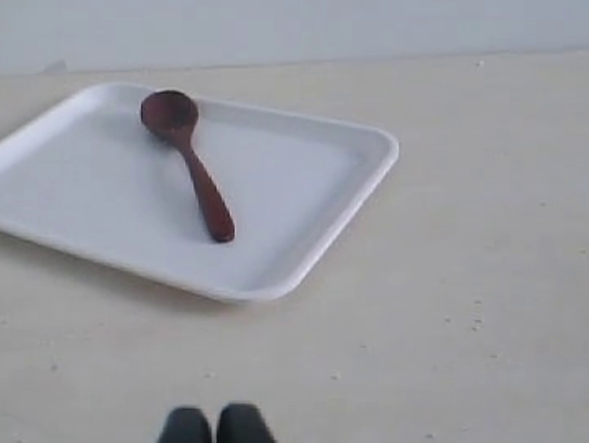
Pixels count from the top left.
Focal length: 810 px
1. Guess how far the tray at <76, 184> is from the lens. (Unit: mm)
523
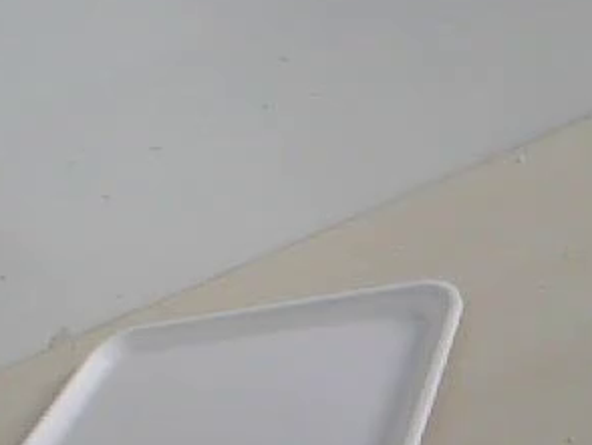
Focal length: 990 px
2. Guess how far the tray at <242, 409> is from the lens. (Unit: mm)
539
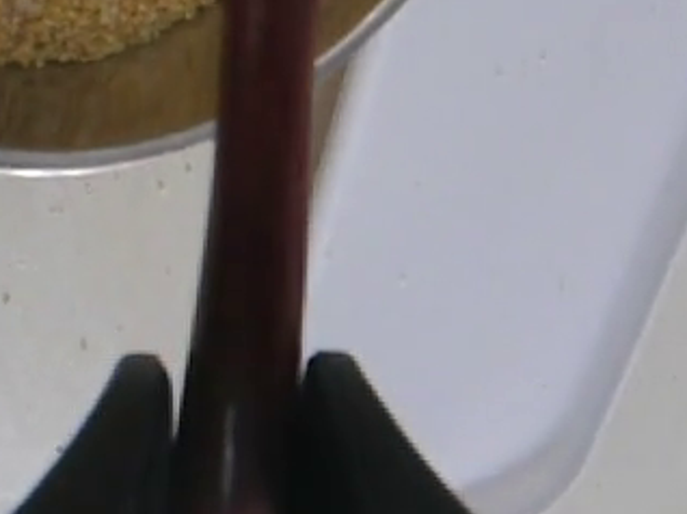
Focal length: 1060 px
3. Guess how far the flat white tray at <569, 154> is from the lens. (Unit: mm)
356
